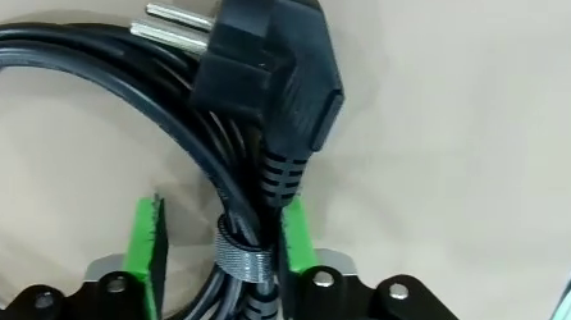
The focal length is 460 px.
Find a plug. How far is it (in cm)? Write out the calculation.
Pixel: (266, 72)
Endpoints: (209, 110), (324, 20)
Apparent span = sqrt((324 - 209)^2 + (110 - 20)^2) = 146 px
True span: about 3.6 cm
Depth = focal length * true span / apparent span = 460 * 3.6 / 146 = 11.3 cm
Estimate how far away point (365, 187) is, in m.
0.151
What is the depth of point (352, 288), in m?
0.110
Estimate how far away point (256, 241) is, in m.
0.135
